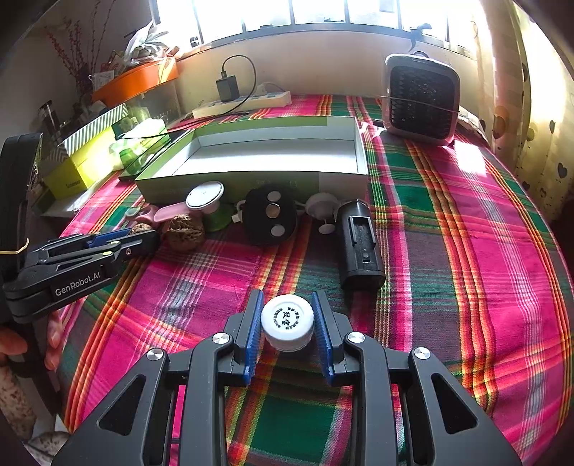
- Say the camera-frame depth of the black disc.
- 0.152 meters
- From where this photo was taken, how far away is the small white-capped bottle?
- 0.104 meters
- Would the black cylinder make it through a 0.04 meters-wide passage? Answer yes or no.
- yes
